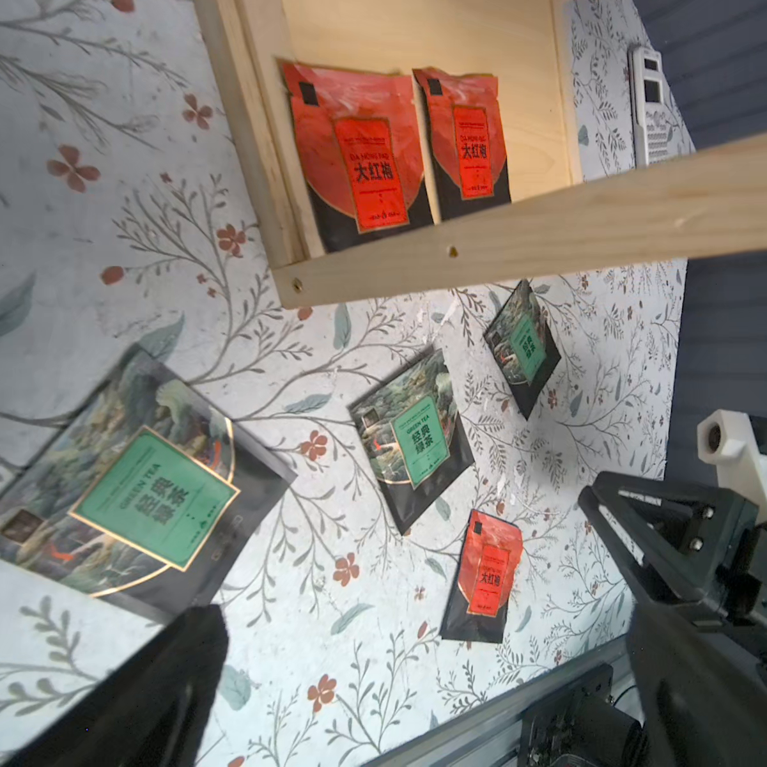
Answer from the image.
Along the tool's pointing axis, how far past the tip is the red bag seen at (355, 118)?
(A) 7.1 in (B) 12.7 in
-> A
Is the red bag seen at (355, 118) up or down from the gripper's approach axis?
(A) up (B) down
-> A
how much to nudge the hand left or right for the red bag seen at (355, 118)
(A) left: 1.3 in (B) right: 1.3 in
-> A
